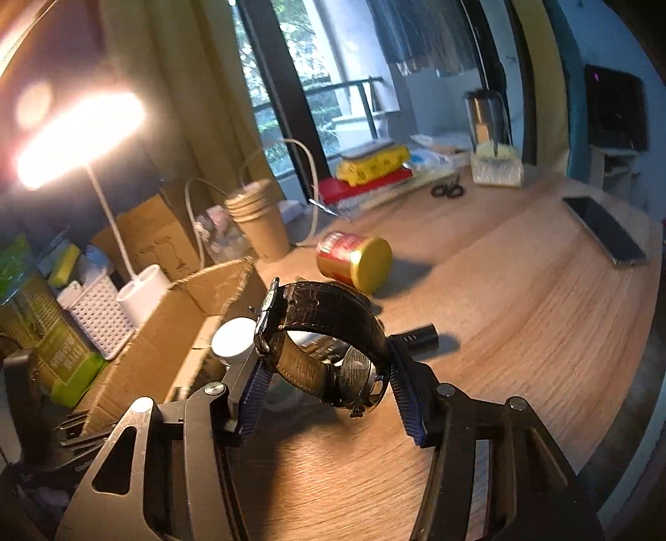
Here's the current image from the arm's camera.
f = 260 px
Measured from the camera, the surface at (233, 115) is 39.6 cm away.
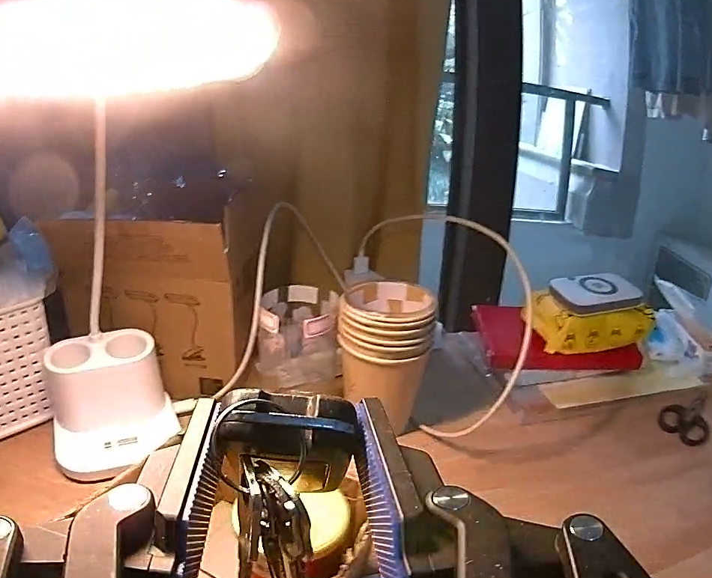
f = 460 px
Measured from the camera, the surface at (112, 67) is 16.5 cm away.
